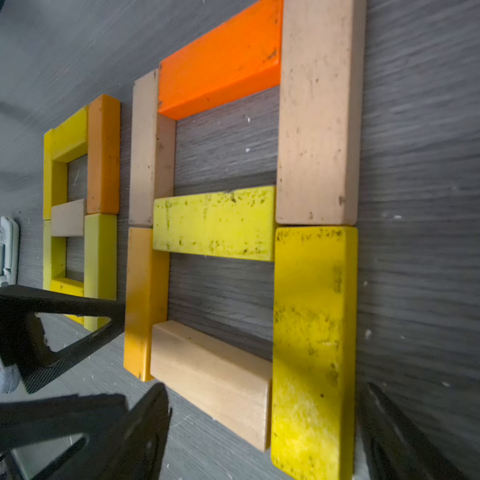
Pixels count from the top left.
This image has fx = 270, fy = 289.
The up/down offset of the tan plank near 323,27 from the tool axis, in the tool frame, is 0.109 meters up.
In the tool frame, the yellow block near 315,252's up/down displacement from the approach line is 0.041 meters up.
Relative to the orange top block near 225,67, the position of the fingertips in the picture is lower.
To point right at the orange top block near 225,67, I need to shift 0.023 meters to the left and 0.100 meters up.
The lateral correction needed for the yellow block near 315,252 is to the right.
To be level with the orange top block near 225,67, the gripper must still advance 0.086 meters.
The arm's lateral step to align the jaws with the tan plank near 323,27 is 0.019 meters to the right.
